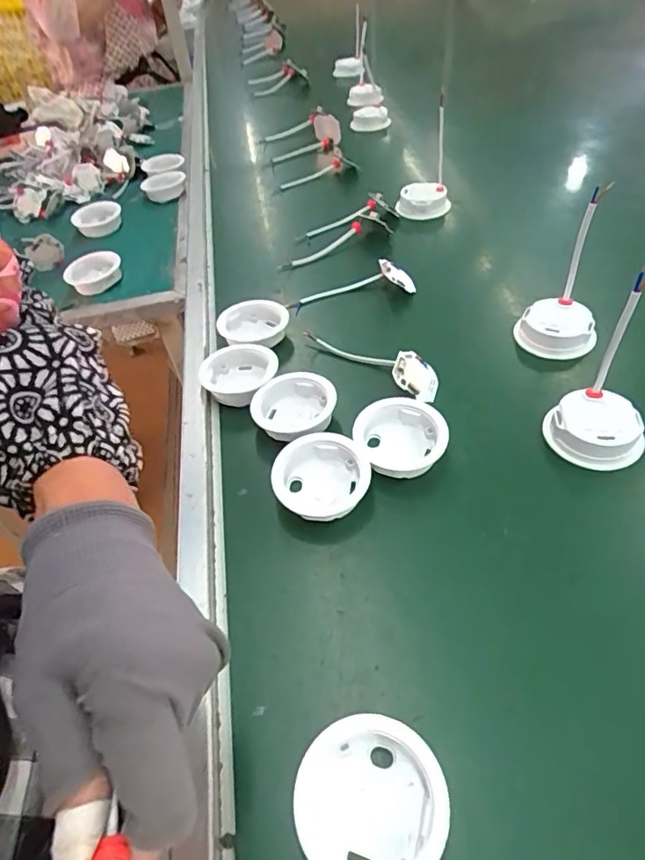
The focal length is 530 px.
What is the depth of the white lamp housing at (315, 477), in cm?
40.5
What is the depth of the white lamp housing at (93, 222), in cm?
81.3
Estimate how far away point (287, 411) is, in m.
0.44
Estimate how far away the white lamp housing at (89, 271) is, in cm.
68.9
